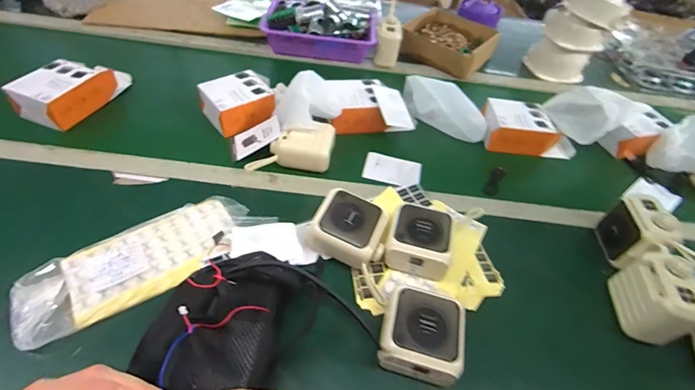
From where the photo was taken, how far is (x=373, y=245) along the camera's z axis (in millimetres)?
478

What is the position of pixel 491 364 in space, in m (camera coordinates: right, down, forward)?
(0.170, 0.200, 0.439)

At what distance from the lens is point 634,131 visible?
726 millimetres

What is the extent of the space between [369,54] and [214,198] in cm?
54.0

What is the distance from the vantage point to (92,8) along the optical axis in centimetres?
94.7

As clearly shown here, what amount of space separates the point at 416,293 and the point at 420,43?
696 millimetres

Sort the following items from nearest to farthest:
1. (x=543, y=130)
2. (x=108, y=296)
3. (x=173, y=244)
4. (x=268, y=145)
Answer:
(x=108, y=296) < (x=173, y=244) < (x=268, y=145) < (x=543, y=130)

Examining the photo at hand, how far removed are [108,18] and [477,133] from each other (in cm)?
101.0

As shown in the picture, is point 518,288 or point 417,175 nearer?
point 518,288

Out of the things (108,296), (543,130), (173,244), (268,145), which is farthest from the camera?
(543,130)

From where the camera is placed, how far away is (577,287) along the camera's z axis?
52.7cm

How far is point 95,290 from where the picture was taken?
0.44m

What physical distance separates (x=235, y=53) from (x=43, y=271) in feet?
2.11

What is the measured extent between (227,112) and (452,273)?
45.9 cm

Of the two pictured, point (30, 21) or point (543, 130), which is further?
point (30, 21)

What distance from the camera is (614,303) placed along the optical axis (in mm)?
512

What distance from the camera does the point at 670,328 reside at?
454 mm

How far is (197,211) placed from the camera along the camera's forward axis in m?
0.54

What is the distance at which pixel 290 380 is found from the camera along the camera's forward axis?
1.286ft

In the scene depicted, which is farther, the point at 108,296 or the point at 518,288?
the point at 518,288

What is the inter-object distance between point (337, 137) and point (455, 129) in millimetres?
245

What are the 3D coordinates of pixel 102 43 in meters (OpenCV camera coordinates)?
(-0.630, -0.388, 0.913)

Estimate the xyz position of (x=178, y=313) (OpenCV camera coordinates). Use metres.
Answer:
(-0.165, 0.116, 0.356)
